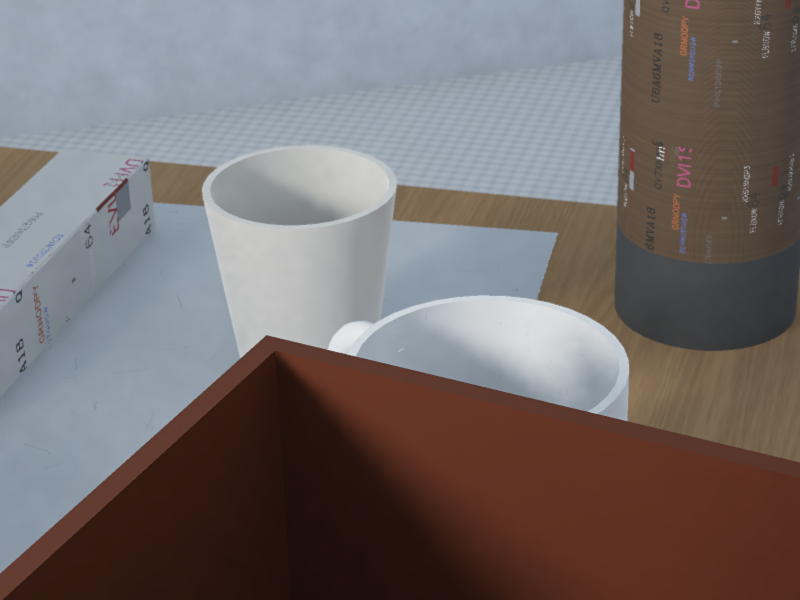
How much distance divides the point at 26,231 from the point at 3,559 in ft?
0.611

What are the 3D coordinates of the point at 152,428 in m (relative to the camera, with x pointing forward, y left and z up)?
(0.754, 0.095, -0.049)

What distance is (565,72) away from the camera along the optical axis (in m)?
3.394

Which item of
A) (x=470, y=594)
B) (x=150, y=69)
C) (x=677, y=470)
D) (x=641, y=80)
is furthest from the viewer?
(x=150, y=69)

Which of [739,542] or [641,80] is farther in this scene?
[641,80]

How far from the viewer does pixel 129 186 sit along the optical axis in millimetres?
871

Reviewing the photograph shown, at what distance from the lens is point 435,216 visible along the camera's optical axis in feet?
2.984

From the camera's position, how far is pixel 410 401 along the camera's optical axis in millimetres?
550

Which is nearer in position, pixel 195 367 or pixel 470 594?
pixel 470 594

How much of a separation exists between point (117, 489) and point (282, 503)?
3.66 inches

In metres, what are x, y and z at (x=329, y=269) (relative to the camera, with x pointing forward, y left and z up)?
(0.728, 0.026, 0.011)

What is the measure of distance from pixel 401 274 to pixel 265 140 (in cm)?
233.8

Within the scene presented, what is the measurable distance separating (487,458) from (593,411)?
60mm

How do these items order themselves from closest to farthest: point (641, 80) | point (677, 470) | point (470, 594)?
1. point (677, 470)
2. point (470, 594)
3. point (641, 80)

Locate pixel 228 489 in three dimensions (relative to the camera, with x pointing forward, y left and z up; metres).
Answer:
(0.556, 0.049, -0.054)

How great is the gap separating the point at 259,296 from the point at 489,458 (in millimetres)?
212

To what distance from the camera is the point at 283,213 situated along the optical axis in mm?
785

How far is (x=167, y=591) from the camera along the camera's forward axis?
0.536 metres

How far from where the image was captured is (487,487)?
0.551 metres

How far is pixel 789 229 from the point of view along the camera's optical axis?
78.3 cm

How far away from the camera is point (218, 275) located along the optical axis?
2.829ft

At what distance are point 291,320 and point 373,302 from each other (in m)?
0.034

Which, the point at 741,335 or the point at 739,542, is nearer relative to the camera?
the point at 739,542
